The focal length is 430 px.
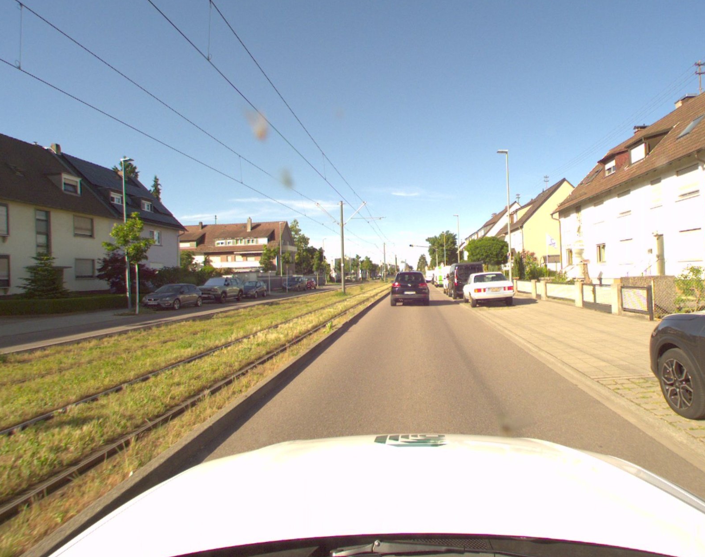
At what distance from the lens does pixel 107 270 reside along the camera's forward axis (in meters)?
32.1

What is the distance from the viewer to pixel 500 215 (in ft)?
242

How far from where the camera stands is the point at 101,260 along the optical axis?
3427 cm

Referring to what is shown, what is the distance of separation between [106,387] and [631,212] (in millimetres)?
24399

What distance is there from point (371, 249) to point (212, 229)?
96.6ft

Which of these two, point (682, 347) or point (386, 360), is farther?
point (386, 360)

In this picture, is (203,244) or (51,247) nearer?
(51,247)

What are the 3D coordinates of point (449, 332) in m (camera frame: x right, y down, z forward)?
(2.51, 1.33, 10.62)

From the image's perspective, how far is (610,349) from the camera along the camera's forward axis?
718 cm

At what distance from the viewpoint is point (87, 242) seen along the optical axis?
3309 centimetres

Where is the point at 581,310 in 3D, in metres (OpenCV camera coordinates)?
(7.65, 1.06, 13.49)

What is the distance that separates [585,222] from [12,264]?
35.4m

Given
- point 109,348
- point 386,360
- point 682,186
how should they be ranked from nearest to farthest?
point 386,360, point 109,348, point 682,186

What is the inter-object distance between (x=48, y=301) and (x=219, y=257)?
2276 inches

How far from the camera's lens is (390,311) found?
17268 millimetres

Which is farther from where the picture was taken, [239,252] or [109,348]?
[239,252]

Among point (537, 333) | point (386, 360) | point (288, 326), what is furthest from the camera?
point (288, 326)

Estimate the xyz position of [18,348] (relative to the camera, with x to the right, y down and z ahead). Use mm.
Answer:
(-8020, 1669, 11685)

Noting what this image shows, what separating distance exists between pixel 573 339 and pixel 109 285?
34.9 meters

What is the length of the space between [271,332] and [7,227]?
23310mm

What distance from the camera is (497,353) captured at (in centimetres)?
765

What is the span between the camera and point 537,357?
7237 mm

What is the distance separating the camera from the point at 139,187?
4459 cm
